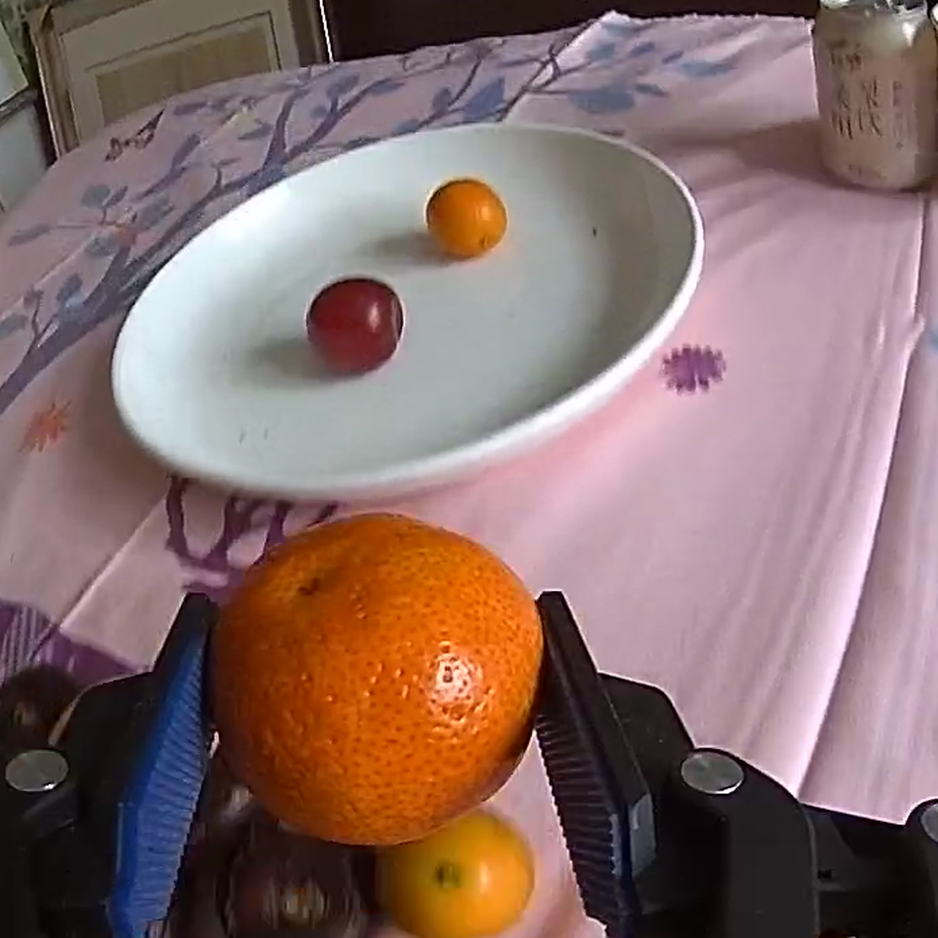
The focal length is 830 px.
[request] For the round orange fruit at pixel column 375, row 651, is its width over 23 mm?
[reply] Yep.
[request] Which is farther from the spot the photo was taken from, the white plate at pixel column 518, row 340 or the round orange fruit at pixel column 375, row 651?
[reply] The white plate.
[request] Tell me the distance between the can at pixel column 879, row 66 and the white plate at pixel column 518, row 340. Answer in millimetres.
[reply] 211 mm.
